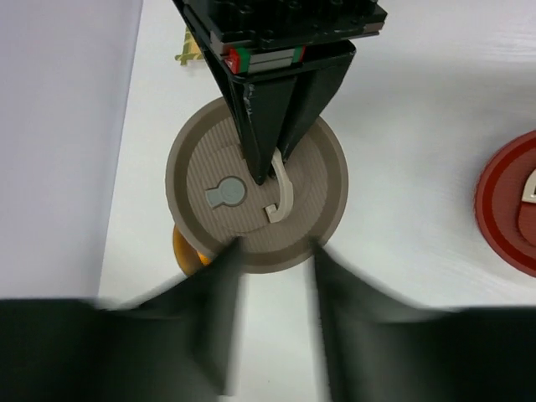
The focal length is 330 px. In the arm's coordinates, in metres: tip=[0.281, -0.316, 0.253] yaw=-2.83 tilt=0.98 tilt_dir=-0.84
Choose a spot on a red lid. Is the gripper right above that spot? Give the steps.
Red lid: at (505, 200)
Spot straight below the gripper: (394, 217)
Offset right in the picture ≈ 0.095 m
Offset up in the picture ≈ 0.018 m
Picture right, in the arm's axes = (cos(yaw), sin(yaw)) = (cos(-2.83), sin(-2.83)) = (-0.952, -0.307)
Picture up, in the arm's axes = (-sin(yaw), cos(yaw)) = (0.307, -0.952)
Move = offset right · picture right + offset up · picture up = 0.095 · (-0.952, -0.307) + 0.018 · (0.307, -0.952) = (-0.085, -0.046) m
Goal = tip + move = (0.281, -0.316) + (-0.085, -0.046) = (0.196, -0.362) m
Distance to move = √((-0.085)² + (-0.046)²) = 0.097 m
Lined up (within 0.02 m)? 0.097 ≥ 0.02, so no
